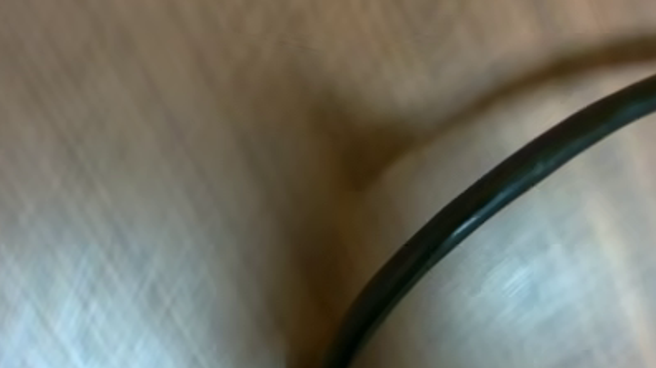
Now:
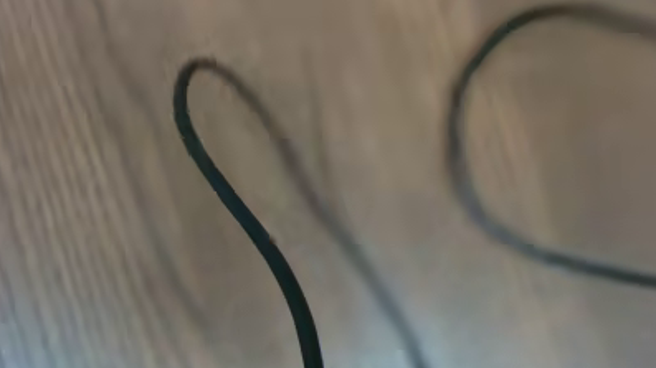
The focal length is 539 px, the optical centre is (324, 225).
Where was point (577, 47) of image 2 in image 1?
out of view
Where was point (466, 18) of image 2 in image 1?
out of view
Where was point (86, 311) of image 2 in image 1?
out of view
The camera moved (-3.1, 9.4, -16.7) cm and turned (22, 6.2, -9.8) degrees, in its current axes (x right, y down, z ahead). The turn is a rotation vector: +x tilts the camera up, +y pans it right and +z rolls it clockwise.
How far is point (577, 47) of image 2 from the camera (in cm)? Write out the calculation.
Same point in image 1: out of view, so can't triangulate
Depth ≈ 26.9 cm
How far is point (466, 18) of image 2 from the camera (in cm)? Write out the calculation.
Same point in image 1: out of view, so can't triangulate
Depth ≈ 26.4 cm
